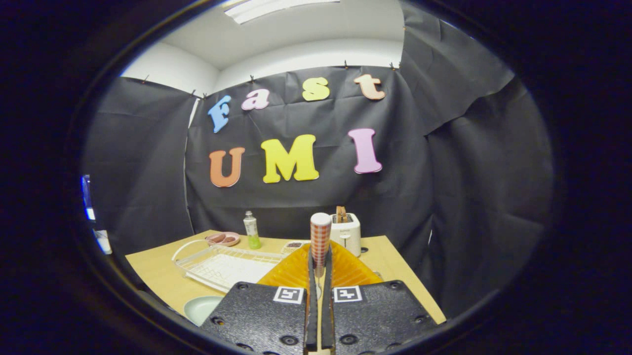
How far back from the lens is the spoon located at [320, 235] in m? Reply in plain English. The depth is 0.097 m.
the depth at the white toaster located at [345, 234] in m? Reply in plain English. The camera is 0.568 m from the white toaster located at [345, 234].
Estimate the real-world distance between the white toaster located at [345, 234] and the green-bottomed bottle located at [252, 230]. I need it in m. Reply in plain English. I'd say 0.446 m.
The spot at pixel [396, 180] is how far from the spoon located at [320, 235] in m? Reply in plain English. ~0.952 m
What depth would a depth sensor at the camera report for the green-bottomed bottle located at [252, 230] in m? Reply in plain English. The green-bottomed bottle located at [252, 230] sits about 0.691 m away.
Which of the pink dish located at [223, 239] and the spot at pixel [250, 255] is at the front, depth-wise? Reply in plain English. That would be the spot at pixel [250, 255].
